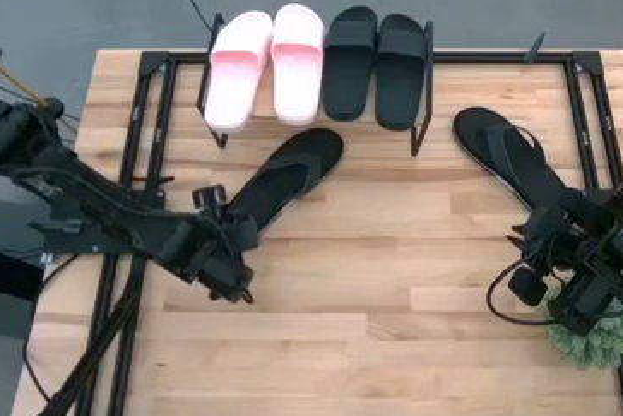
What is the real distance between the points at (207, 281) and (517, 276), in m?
0.450
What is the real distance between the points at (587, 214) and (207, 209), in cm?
61.4
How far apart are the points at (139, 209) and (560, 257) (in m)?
0.581
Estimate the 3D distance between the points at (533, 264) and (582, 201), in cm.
12.6
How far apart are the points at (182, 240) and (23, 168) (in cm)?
21.2
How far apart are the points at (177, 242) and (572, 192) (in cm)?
58.2
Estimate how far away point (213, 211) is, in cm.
91.5
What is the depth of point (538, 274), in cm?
80.5
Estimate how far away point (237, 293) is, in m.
0.804
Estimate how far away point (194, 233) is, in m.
0.756
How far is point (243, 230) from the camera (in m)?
0.877
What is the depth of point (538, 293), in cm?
80.1
